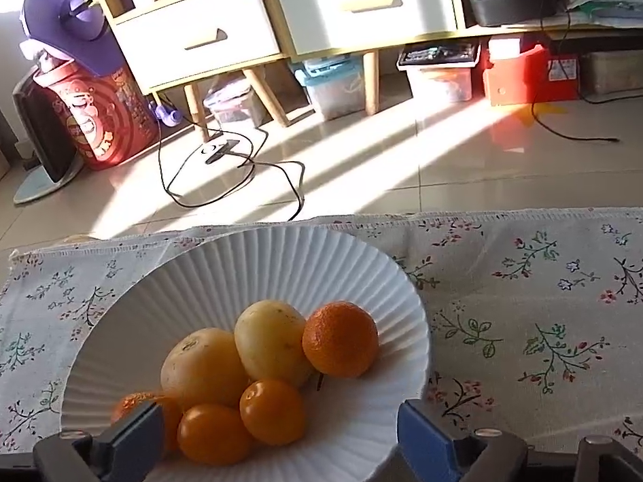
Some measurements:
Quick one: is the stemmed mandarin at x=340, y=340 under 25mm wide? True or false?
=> false
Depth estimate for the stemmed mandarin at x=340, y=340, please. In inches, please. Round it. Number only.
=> 10
